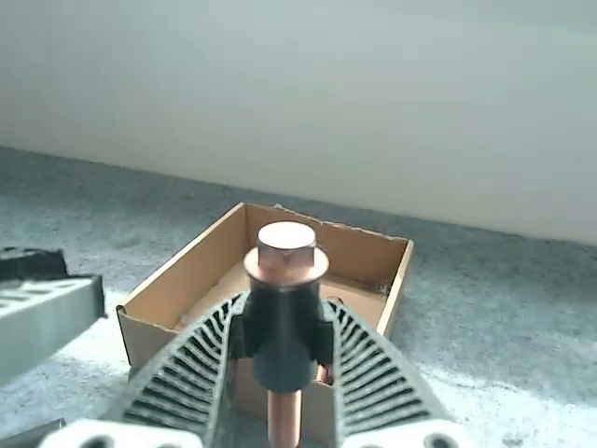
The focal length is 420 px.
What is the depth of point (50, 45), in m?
0.500
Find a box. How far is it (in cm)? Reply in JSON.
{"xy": [203, 274], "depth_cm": 32.8}
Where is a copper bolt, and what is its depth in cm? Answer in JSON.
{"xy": [283, 405], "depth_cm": 12.7}
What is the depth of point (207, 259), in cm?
32.9
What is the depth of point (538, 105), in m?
0.379
